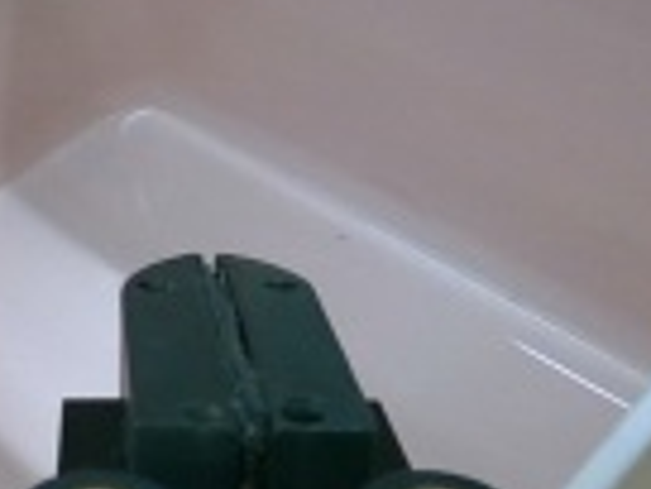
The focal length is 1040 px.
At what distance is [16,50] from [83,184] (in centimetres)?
4.4

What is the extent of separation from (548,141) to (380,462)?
6.00 inches

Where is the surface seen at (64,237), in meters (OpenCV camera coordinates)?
(-0.073, -0.002, 0.286)

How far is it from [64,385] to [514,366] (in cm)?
10.6

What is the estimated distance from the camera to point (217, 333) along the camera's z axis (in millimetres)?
94

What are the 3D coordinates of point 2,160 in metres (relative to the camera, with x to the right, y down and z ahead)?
(-0.095, -0.025, 0.297)

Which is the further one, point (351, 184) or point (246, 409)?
point (351, 184)

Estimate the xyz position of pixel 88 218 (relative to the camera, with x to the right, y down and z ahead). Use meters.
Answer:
(-0.067, -0.008, 0.290)

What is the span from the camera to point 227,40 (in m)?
0.282

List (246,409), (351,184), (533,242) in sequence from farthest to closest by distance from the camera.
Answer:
(351,184) > (533,242) > (246,409)

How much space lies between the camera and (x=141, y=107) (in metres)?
0.318

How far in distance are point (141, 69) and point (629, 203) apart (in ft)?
0.495

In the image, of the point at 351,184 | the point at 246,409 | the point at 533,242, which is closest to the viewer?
the point at 246,409

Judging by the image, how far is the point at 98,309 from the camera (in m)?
0.268

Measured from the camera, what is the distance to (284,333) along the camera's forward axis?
0.093m

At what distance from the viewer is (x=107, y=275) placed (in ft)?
0.903

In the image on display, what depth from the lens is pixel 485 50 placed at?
22.3 centimetres

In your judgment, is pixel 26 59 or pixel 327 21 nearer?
pixel 327 21

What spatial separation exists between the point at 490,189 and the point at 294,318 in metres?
0.157

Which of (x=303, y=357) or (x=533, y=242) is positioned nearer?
(x=303, y=357)

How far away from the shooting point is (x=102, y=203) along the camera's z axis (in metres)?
0.294

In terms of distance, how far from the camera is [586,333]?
25.0cm

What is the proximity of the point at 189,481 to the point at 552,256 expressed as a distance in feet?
0.581
